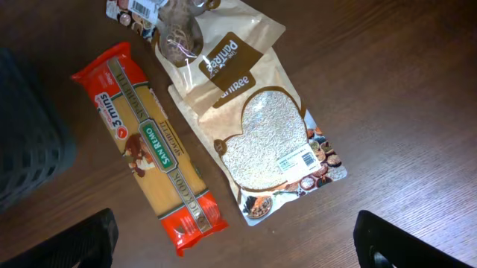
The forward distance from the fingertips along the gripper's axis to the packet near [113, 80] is 268 mm.
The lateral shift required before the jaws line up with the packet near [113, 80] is 176 mm left.
